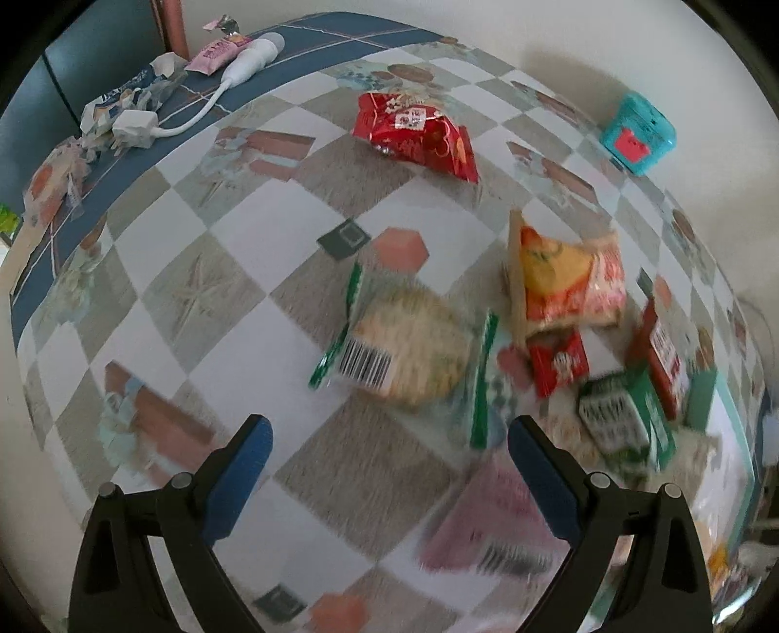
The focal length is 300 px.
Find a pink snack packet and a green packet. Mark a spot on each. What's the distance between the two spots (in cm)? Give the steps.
Pink snack packet: pixel (496, 530), depth ≈ 9.8 cm
Green packet: pixel (417, 352), depth ≈ 12.4 cm
Offset in the image plane ≈ 8.0 cm
Depth offset = 12.4 − 9.8 = 2.6 cm
Total distance = √(offset in the image plane² + depth offset²) = √(8.0² + 2.6²) = 8.4 cm
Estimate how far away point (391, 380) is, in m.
0.121
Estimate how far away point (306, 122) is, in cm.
18.5
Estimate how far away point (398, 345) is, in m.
0.124
